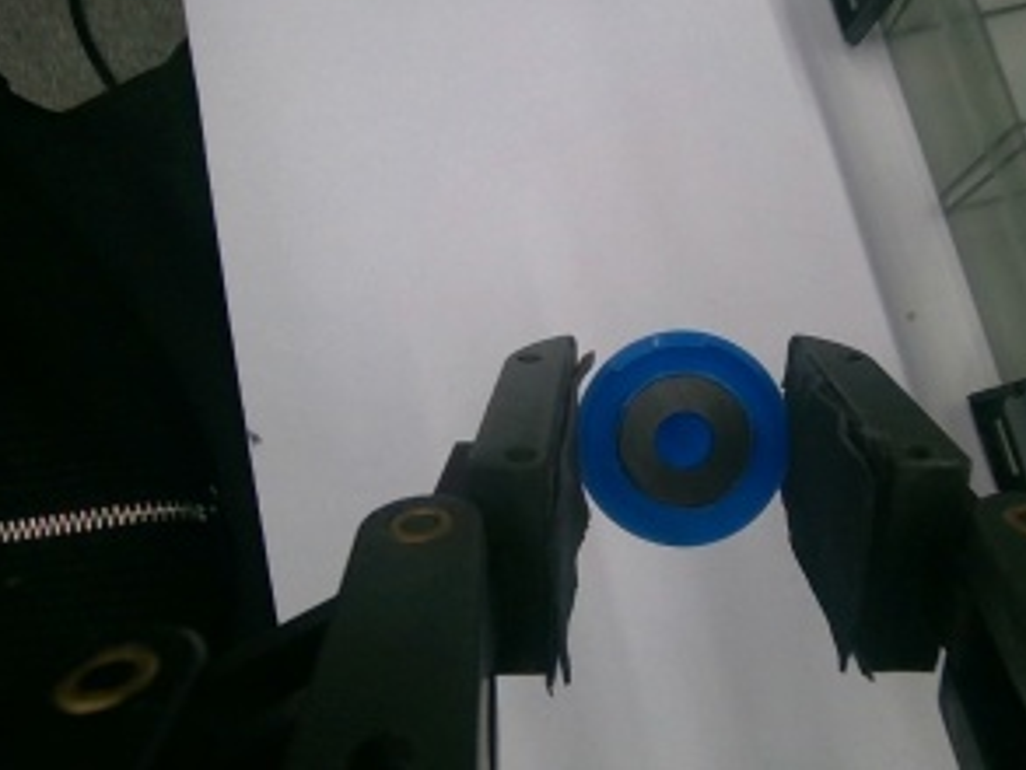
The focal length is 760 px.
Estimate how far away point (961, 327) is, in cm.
18.3
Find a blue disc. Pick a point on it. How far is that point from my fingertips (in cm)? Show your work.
Where the fingertips would meet: at (675, 394), depth: about 11.2 cm
Blue disc: at (674, 358), depth: about 9.1 cm
Forward = object depth - fingertip depth = 9.1 - 11.2 = -2.1 cm
Right of the fingertips: about -0.2 cm
Down from the fingertips: about -0.5 cm
Total distance = sqrt(forward^2 + right^2 + down^2) = sqrt((-2.1)^2 + (-0.2)^2 + (-0.5)^2) = 2.2 cm
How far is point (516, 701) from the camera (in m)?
0.17
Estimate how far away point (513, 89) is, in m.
0.19
